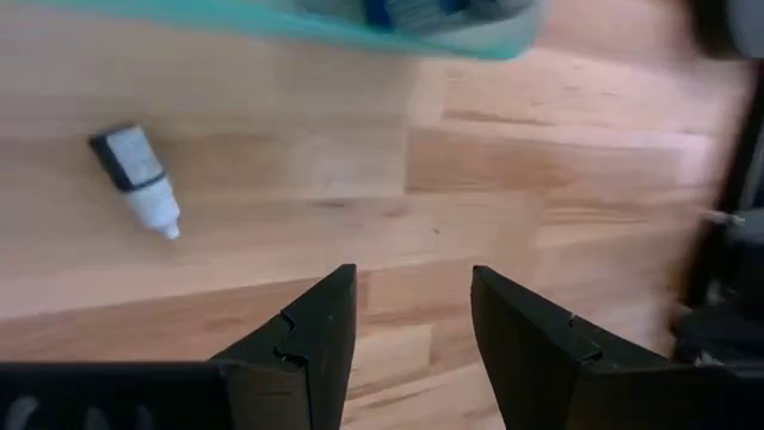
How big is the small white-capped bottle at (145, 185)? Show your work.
Actual size ≈ 4.8 cm
Edges: (112, 130), (176, 238)
Size in pixels = √((176 − 112)² + (238 − 130)²) = 126 px
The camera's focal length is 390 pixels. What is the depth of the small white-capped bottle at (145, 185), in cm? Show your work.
Depth = focal length × actual size ÷ size in pixels = 390 × 4.8 ÷ 126 = 14.9 cm
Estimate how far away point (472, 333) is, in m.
0.281
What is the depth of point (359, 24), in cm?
18.7
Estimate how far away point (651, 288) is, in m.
0.384
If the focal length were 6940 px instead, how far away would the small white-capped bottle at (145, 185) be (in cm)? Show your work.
Depth = focal length × actual size ÷ size in pixels = 6940 × 4.8 ÷ 126 = 264.4 cm
